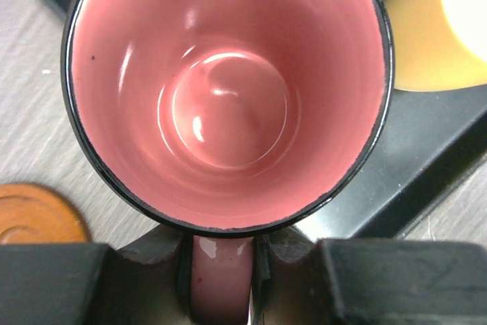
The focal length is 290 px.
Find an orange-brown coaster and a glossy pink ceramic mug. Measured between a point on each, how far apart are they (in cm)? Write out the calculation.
Orange-brown coaster: at (15, 213), depth ≈ 22.4 cm
Glossy pink ceramic mug: at (226, 91), depth ≈ 12.5 cm
Offset in the image plane ≈ 17.8 cm
Depth offset = 22.4 - 12.5 = 9.9 cm
Distance = √(offset in the image plane² + depth offset²) = √(17.8² + 9.9²) = 20.4 cm
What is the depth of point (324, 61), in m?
0.099
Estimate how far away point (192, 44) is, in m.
0.116
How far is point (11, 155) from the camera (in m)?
0.230
